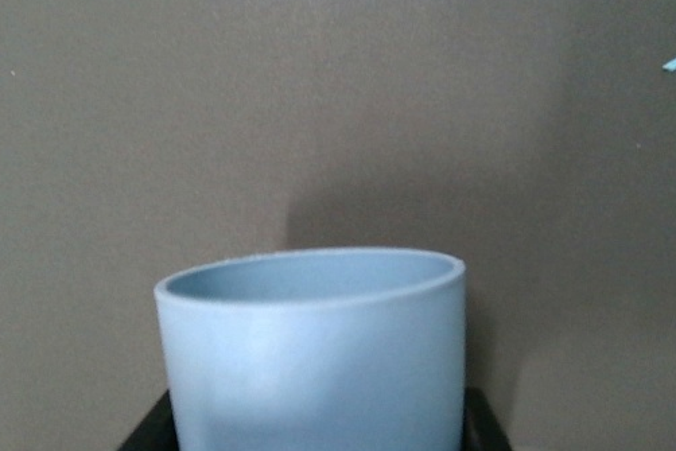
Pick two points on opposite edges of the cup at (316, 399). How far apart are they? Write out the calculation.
Actual size ≈ 6.8 cm
Opposite edges: (171, 399), (462, 399)
Size in the image = 462 - 171 = 291 px
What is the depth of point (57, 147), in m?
0.203
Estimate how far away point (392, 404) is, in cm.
10.8
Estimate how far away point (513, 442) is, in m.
0.189
